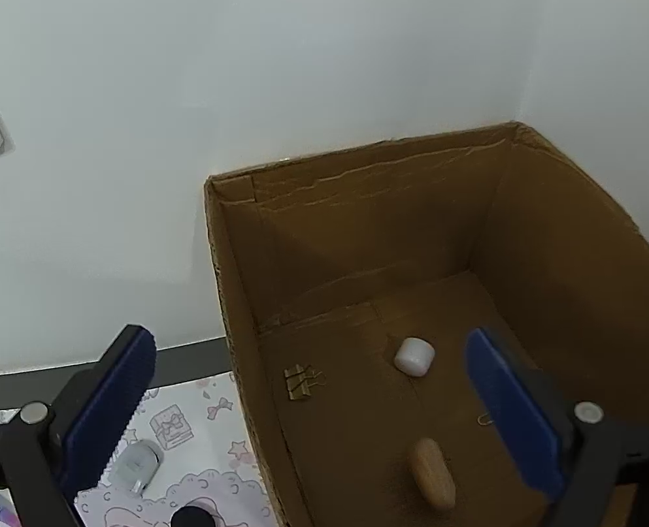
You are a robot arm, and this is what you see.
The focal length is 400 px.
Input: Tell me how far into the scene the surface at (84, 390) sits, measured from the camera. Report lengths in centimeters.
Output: 7.6 centimeters
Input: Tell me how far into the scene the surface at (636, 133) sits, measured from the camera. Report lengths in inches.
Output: 7.8 inches
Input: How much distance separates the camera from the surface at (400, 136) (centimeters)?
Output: 28.7 centimeters
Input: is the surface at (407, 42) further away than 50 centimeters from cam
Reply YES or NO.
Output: NO
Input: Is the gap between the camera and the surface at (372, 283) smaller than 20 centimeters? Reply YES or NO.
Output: NO
